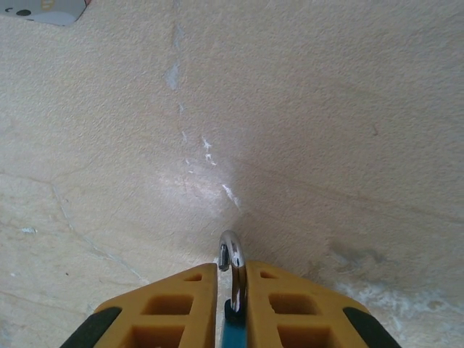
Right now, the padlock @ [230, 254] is 1 cm from the gripper tips.
